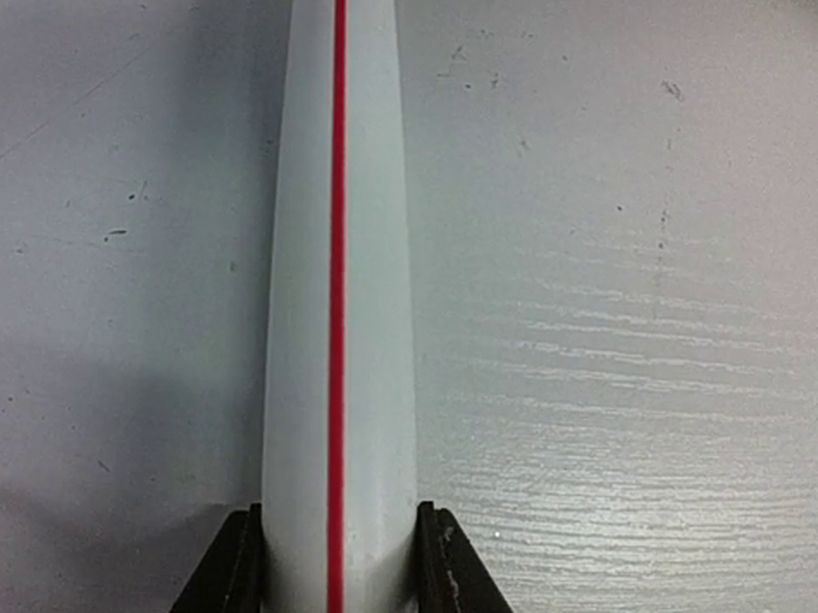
**Could you work out how far sideways the hand must move to line up with the white pipe @ (379, 369)? Use a full sentence.**
To be in line with the white pipe @ (379, 369), the fingertips should slide 5 mm right.

**How far away does the white pipe @ (379, 369) sit from the point where this was shot? Use a full sentence.**
The white pipe @ (379, 369) appears at a camera distance of 92 mm.

**you need to point at the white pipe @ (379, 369) - up or down in your camera picture? Use a full sentence.**
Judging by the wrist camera, the tool tip reaches alignment with the white pipe @ (379, 369) by moving up.

